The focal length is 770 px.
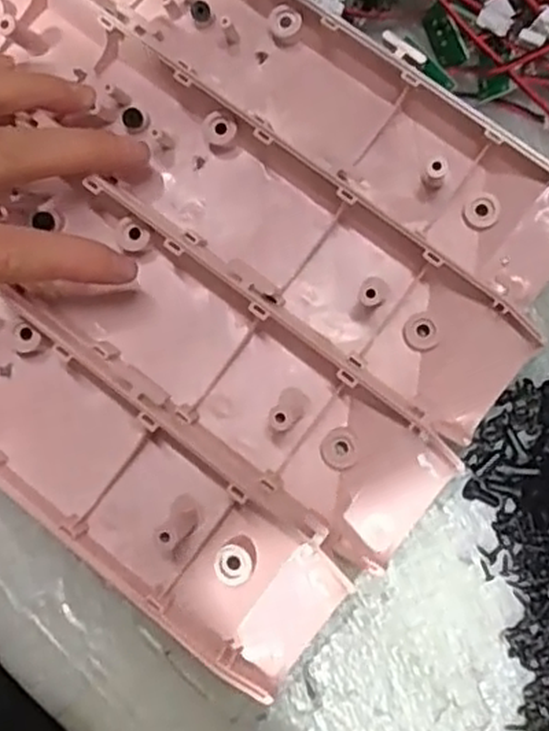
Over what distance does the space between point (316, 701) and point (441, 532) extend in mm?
68

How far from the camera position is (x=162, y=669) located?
269mm

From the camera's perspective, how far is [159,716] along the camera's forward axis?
0.875ft

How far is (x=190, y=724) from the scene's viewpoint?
0.873ft

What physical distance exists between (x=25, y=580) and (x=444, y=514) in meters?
0.143

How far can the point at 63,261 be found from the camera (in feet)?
0.805

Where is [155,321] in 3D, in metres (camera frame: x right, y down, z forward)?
(-0.043, -0.017, 0.281)

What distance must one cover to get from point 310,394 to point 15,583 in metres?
0.118

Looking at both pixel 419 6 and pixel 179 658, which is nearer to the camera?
pixel 179 658

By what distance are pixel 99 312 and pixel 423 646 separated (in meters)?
0.160

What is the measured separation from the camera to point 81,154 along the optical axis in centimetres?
25.4

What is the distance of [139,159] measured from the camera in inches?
10.62

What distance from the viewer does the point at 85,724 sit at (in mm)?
268

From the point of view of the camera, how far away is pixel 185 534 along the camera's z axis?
271 millimetres

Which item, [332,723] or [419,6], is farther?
[419,6]

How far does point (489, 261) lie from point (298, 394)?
0.283 ft

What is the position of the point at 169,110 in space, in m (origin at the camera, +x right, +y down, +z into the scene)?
(-0.041, -0.099, 0.290)

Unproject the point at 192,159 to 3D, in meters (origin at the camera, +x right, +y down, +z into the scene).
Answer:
(-0.031, -0.079, 0.286)

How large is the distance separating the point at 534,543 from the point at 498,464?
28mm

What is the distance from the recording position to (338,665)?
267 millimetres

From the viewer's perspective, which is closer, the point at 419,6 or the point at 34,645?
the point at 34,645
